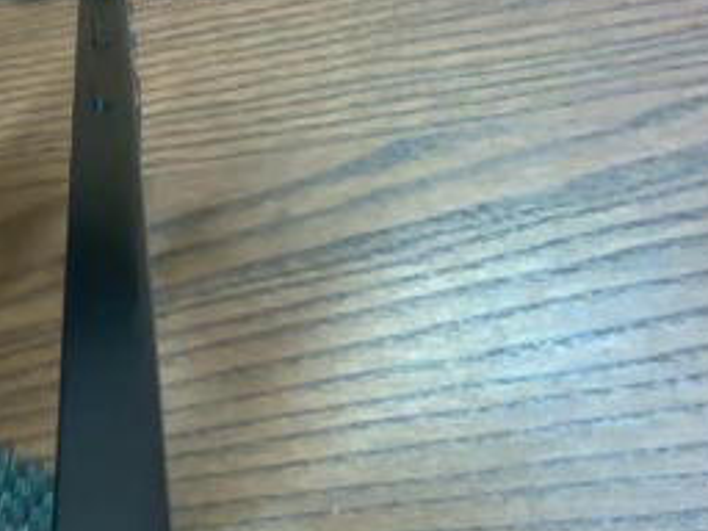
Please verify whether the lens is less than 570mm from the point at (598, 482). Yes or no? yes
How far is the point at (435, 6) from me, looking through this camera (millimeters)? 288mm
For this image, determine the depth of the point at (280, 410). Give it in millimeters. 258mm
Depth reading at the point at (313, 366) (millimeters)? 261mm
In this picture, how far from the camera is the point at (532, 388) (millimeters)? 255mm
